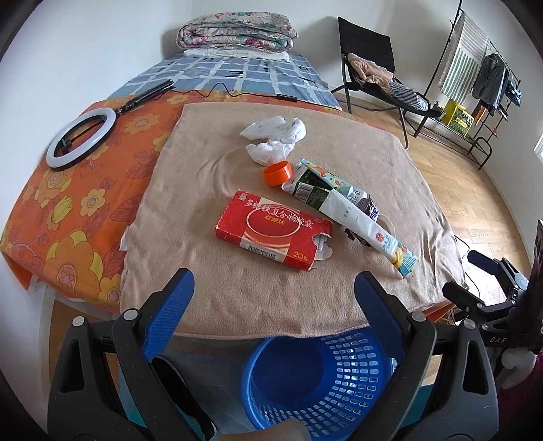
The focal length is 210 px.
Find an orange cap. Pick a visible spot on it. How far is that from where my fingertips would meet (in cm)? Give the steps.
Where the fingertips would meet: at (271, 268), depth ≈ 13.1 cm
Orange cap: at (277, 172), depth ≈ 31.8 cm
Ahead = object depth − fingertip depth = 31.8 − 13.1 = 18.7 cm
Right of the fingertips ≈ 0.9 cm
Down from the fingertips ≈ -9.9 cm
Distance = √(ahead² + right² + down²) = √(18.7² + 0.9² + (-9.9)²) = 21.2 cm
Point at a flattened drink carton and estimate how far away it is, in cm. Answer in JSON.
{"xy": [316, 190], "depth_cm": 31.5}
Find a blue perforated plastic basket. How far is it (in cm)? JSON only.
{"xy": [339, 380], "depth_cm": 34.9}
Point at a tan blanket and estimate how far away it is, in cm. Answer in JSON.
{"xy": [356, 142], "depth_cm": 49.0}
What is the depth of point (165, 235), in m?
0.260
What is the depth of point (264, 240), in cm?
26.1
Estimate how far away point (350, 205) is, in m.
0.286
